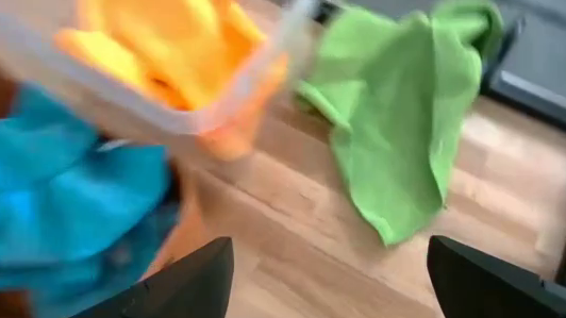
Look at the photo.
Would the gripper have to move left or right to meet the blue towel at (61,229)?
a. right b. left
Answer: b.
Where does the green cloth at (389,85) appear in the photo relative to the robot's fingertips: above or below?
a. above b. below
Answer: a.
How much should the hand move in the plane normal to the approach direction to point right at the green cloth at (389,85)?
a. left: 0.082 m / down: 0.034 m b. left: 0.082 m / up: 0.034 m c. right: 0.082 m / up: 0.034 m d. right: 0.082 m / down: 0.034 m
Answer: c.
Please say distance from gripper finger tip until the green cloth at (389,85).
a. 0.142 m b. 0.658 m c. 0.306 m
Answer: c.
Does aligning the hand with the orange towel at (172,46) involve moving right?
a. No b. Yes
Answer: a.
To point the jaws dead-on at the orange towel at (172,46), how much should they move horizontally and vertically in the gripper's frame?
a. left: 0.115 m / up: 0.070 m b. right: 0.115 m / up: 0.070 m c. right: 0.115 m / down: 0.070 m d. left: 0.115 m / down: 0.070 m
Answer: a.
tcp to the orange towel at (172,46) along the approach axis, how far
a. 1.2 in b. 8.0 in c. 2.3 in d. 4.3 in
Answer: b.
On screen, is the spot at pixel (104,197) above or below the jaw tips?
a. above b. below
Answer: a.
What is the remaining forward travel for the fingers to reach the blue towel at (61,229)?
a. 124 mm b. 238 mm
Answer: a.
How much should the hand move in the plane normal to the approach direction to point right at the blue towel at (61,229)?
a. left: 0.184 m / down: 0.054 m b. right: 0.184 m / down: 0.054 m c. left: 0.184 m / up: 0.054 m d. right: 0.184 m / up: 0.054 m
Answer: a.
